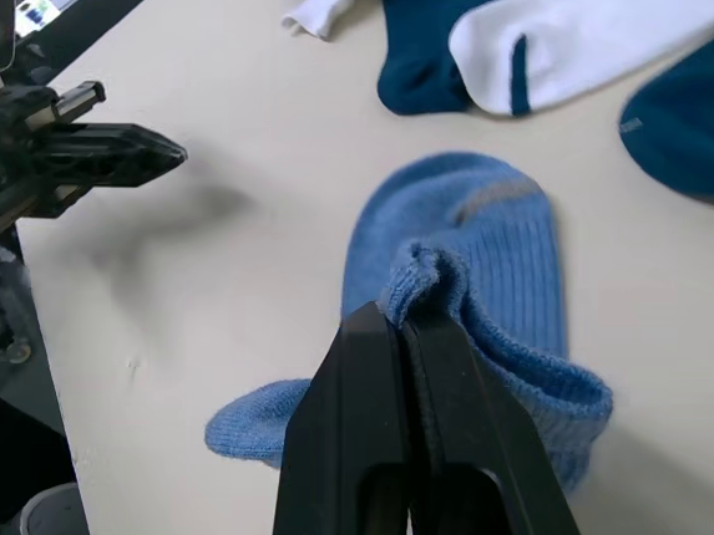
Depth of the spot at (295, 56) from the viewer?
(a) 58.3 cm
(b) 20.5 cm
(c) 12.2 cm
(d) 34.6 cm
d
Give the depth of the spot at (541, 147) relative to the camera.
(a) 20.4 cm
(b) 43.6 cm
a
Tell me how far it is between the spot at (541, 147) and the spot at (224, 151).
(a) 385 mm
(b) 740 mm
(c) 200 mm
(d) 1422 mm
c
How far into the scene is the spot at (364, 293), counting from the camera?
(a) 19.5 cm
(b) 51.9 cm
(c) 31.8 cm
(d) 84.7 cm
a
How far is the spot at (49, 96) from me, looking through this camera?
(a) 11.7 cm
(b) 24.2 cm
b
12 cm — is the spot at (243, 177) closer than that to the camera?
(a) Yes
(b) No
b
